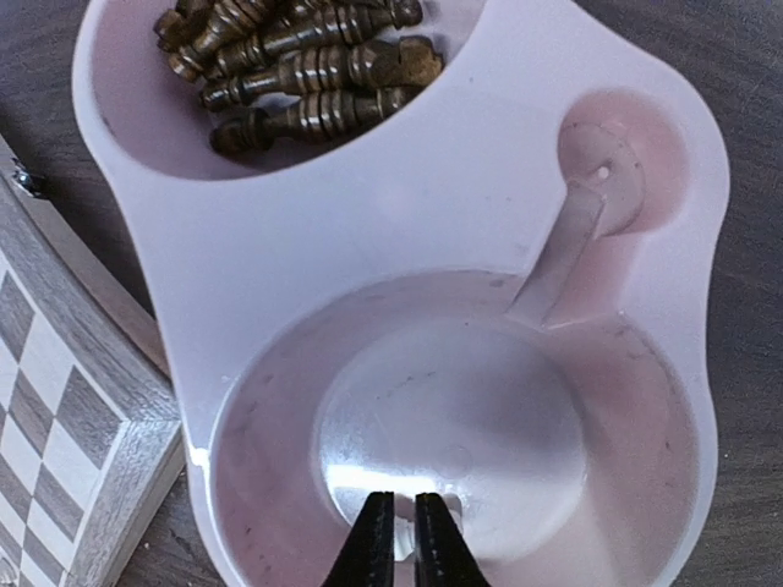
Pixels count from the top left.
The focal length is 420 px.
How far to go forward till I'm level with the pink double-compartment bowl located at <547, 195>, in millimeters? roughly 19 millimeters
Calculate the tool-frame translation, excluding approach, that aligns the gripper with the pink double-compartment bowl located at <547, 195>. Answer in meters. right by 0.029 meters, then up by 0.073 meters
